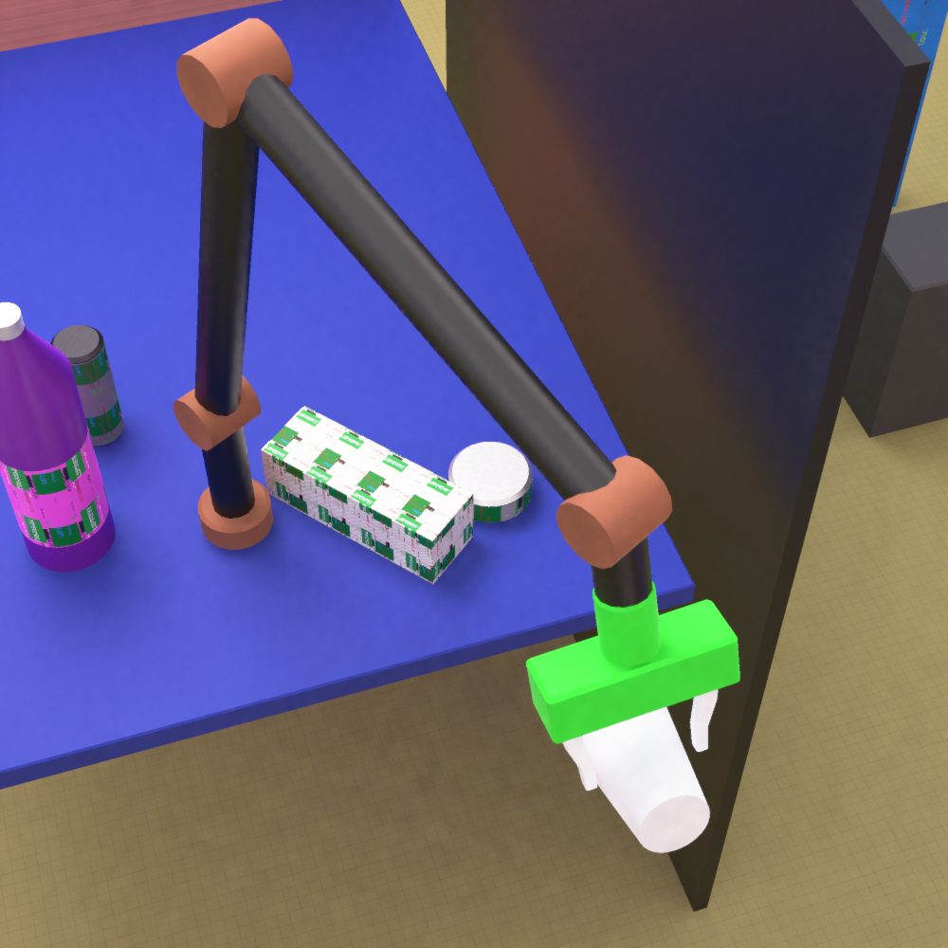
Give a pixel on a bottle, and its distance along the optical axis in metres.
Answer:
(48, 452), 1.466 metres

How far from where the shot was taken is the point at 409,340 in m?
1.80

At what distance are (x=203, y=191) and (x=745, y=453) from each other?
2.103ft

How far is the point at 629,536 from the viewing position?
43.34 inches

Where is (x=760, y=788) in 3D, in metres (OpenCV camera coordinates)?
(0.410, 0.449, 2.324)

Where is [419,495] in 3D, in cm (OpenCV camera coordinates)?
(-5.3, 2.1, 157.2)

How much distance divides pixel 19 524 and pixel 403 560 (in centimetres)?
37.2

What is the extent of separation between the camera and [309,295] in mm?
1847

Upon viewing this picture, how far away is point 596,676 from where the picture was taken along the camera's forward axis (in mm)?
1182

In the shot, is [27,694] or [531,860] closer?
[27,694]

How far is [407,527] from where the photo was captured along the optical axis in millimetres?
1547

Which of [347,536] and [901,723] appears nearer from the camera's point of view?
[347,536]

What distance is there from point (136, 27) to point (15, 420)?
3.038 feet

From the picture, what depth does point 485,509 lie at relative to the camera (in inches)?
63.67

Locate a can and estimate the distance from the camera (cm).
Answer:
[93, 381], 162.6 cm

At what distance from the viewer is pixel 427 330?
3.659 feet

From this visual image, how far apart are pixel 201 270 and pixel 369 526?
371 millimetres

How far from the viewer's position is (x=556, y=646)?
2.48 meters

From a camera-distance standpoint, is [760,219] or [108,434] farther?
[108,434]
